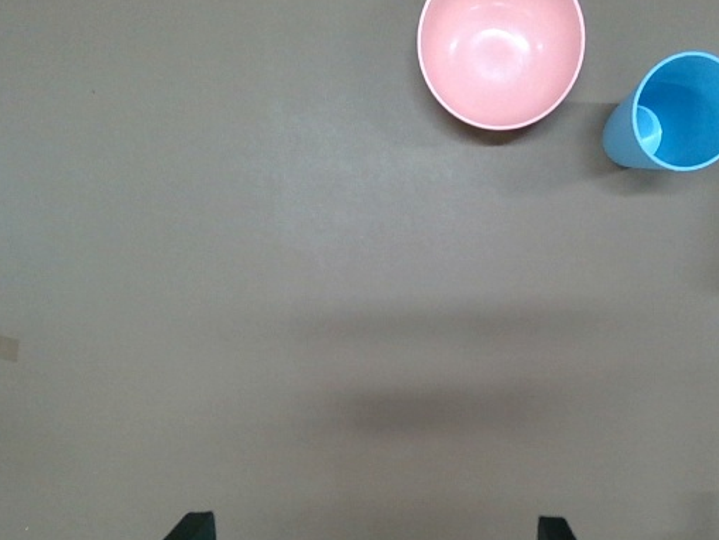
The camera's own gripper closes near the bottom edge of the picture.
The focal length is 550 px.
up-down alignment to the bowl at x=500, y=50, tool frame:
26cm up
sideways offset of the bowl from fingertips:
9cm right
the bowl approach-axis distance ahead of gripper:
34cm
